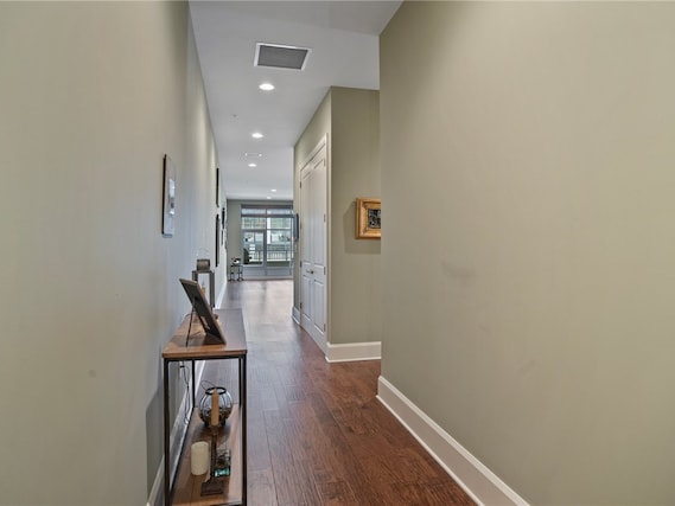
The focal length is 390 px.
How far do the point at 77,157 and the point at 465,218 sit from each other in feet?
5.61

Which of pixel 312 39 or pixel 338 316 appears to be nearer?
pixel 312 39

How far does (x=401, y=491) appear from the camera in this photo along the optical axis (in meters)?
1.97

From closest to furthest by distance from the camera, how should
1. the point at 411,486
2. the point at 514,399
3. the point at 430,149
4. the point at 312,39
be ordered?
the point at 514,399 < the point at 411,486 < the point at 430,149 < the point at 312,39

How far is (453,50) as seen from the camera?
215cm

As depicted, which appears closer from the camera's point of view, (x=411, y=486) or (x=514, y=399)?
(x=514, y=399)

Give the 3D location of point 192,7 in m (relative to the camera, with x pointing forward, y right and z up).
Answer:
(2.80, -1.04, 1.77)

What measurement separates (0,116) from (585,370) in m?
1.69

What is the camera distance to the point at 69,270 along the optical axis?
85 centimetres

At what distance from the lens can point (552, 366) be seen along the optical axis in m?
1.49

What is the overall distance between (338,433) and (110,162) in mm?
2175

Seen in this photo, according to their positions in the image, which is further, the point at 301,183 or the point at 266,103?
the point at 301,183

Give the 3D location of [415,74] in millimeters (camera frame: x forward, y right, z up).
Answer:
(2568, 514, 1178)

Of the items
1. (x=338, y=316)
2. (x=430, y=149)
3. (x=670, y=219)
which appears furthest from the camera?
(x=338, y=316)

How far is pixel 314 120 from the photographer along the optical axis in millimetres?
5094

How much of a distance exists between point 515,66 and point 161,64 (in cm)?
163

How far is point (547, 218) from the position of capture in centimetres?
151

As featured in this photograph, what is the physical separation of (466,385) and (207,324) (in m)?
1.33

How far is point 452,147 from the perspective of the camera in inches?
85.2

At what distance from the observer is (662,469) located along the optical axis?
1.12 m

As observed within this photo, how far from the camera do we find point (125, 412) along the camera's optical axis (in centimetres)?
129

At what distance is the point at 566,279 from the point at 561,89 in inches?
27.5

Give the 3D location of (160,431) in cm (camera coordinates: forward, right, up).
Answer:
(196, -89, -91)
